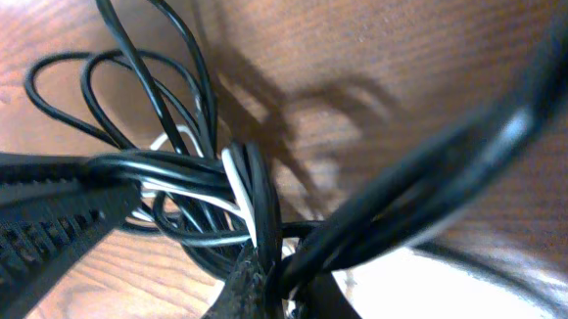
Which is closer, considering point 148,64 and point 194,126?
point 194,126

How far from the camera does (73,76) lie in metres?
0.229

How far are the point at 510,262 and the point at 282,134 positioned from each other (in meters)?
0.087

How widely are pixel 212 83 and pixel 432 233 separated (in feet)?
0.372

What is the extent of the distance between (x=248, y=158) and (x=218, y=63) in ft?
0.220

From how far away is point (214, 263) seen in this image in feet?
0.401

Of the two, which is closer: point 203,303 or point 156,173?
point 156,173

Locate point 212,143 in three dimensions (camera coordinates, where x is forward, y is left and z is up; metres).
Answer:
(0.140, 0.032, 0.007)

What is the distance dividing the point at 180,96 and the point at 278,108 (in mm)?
62

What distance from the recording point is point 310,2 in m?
0.120

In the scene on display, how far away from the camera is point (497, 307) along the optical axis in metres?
0.098

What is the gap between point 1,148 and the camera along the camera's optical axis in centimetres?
33.8

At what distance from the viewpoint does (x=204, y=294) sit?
0.569 ft

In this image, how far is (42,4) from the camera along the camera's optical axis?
0.811 feet

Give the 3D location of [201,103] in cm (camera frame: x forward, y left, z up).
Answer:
(14.3, 3.8, 2.6)

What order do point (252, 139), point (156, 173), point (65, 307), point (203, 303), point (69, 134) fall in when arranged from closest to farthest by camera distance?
point (156, 173) < point (252, 139) < point (203, 303) < point (69, 134) < point (65, 307)

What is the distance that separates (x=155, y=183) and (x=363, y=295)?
0.289 feet

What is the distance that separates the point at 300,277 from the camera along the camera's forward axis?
0.078m

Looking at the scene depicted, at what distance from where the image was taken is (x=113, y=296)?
23.3cm

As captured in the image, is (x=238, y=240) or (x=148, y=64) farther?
(x=148, y=64)

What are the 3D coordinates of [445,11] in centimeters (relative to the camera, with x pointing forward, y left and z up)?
(9.6, -4.9, 4.5)

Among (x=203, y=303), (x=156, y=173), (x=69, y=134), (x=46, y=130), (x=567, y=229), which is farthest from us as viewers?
(x=46, y=130)

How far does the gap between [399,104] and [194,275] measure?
140 millimetres
